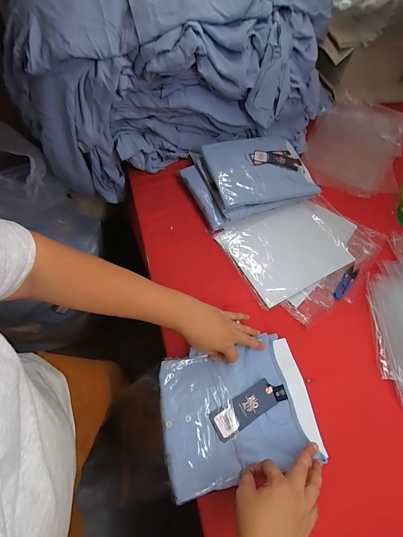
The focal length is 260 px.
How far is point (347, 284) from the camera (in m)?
0.588
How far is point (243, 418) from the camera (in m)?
0.440
